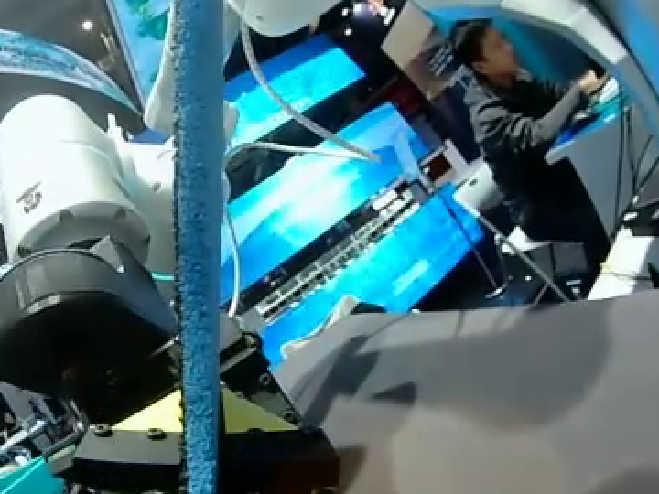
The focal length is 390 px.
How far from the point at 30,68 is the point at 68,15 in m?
1.030

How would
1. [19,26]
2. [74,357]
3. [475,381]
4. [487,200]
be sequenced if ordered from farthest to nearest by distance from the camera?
[19,26] > [487,200] > [475,381] > [74,357]

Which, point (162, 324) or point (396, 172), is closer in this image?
point (162, 324)

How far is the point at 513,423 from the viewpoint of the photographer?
0.235m

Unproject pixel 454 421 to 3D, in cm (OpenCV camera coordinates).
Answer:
(11.1, 13.9, 28.6)

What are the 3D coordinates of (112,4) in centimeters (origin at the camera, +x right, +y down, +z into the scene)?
(-225.8, -284.6, 328.1)

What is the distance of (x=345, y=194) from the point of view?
2.525 meters

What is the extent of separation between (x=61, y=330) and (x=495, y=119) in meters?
1.363

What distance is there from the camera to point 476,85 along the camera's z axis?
4.210 feet

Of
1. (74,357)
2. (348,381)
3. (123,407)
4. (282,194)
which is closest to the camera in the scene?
(74,357)

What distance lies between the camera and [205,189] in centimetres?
6.1

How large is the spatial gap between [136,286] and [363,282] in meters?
2.279

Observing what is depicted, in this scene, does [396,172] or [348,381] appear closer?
[348,381]

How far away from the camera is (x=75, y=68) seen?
3.717 meters

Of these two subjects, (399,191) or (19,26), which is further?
(19,26)

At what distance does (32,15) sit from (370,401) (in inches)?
199.36

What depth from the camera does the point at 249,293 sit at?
2.350 m

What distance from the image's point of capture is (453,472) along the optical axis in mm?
228

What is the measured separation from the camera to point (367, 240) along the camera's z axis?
8.265ft

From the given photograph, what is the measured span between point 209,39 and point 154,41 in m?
5.181

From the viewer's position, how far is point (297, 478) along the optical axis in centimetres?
7.3

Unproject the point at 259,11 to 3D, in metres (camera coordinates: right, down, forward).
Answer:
(-0.051, -0.216, 0.306)

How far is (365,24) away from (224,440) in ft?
19.543
